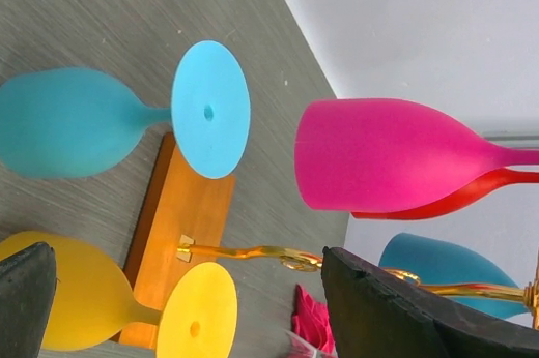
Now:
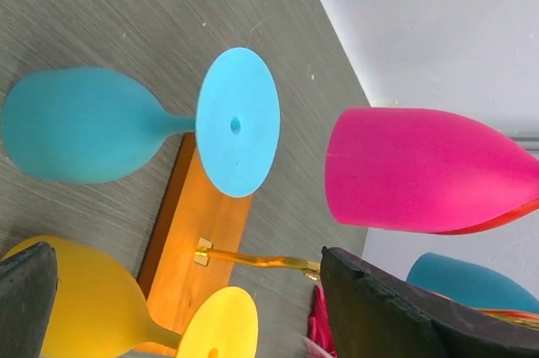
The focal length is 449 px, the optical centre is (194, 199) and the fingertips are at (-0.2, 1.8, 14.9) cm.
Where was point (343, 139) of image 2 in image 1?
[310, 127]
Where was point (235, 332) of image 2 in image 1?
[216, 307]
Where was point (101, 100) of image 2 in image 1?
[83, 96]
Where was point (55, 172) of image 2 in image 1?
[40, 166]
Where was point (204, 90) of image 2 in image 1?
[178, 78]
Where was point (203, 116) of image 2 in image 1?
[177, 103]
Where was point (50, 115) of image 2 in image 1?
[35, 112]
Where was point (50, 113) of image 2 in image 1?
[35, 110]
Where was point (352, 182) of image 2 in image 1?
[320, 168]
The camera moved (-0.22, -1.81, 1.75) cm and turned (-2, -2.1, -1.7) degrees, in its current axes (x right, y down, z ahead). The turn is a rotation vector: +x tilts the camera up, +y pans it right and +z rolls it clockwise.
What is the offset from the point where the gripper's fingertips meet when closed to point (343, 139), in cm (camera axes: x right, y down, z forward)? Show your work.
In image 1: (310, 127)
Lens distortion: small
With the camera's turn undone = (310, 127) rotated by (2, 2.1, 1.7) degrees = (331, 114)
Shift in y = 114 - 139 = -25 px
Pixels from centre = 114 - 199 = -85 px
Depth = (focal length × move down - pixels from centre × move ahead) / shift = (449 × (-1.81) - (-85) × 1.75) / (-25) = (-812.69 - (-148.75)) / (-25) = -663.94 / (-25) = 26.6 cm
Right of the camera = (x - centre x) × depth / focal length = (343 - 194) × 26.6 / 449 = 8.8 cm
Down from the camera = (y - centre y) × depth / focal length = (139 - 199) × 26.6 / 449 = -3.6 cm
From the fingertips = (right, down, depth) - fingertips = (8.8, -3.6, 26.6) - (-0.2, 1.8, 14.9) = (9.0, -5.4, 11.7) cm
Between the fingers? no
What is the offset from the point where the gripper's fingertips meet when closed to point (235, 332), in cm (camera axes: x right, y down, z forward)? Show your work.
In image 1: (216, 307)
Lens distortion: small
With the camera's turn undone = (216, 307) rotated by (2, 2.1, 1.7) degrees = (229, 292)
Shift in y = 292 - 332 = -40 px
Pixels from centre = 292 - 199 = 93 px
Depth = (focal length × move down - pixels from centre × move ahead) / shift = (449 × (-1.81) - 93 × 1.75) / (-40) = (-812.69 - 162.75) / (-40) = -975.44 / (-40) = 24.4 cm
Right of the camera = (x - centre x) × depth / focal length = (235 - 194) × 24.4 / 449 = 2.2 cm
Down from the camera = (y - centre y) × depth / focal length = (332 - 199) × 24.4 / 449 = 7.2 cm
From the fingertips = (right, down, depth) - fingertips = (2.2, 7.2, 24.4) - (-0.2, 1.8, 14.9) = (2.4, 5.4, 9.5) cm
Between the fingers? no
